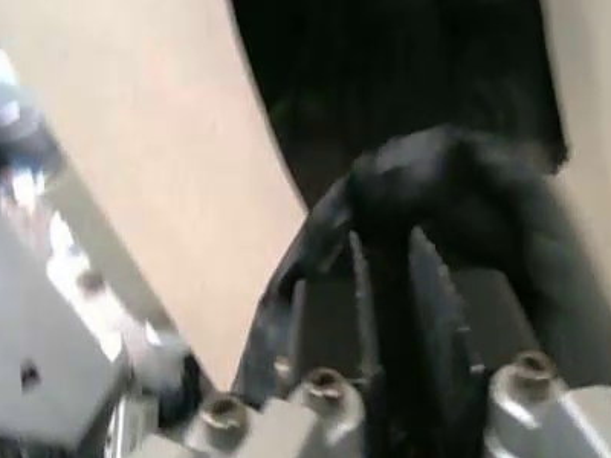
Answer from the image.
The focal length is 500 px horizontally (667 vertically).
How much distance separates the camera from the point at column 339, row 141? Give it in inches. Roughly 19.0 in
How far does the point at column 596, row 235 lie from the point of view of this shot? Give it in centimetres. Roughly 45.8 cm
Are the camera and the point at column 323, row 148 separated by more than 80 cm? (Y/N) N
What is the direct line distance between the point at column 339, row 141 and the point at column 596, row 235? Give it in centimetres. Roughly 25.6 cm
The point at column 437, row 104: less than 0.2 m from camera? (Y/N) N
